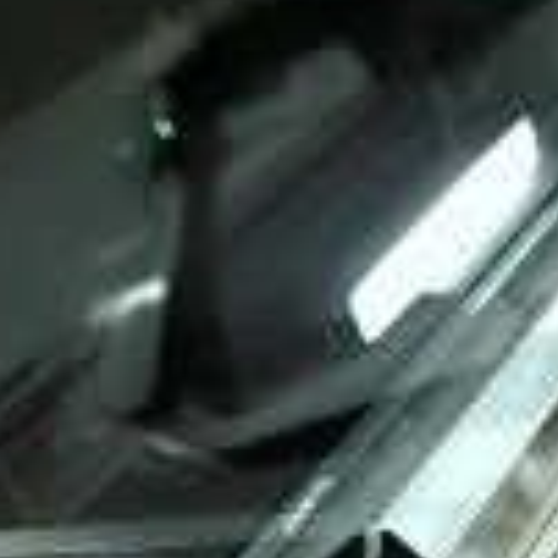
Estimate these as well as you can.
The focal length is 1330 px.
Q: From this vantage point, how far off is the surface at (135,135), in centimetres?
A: around 38.2 cm
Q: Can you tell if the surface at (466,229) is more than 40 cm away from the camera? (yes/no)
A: yes
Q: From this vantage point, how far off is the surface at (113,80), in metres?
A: around 0.373 m
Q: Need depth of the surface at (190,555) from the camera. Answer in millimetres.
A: around 424 mm
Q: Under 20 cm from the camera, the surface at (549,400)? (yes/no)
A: no
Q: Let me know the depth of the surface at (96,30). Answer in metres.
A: around 0.367 m
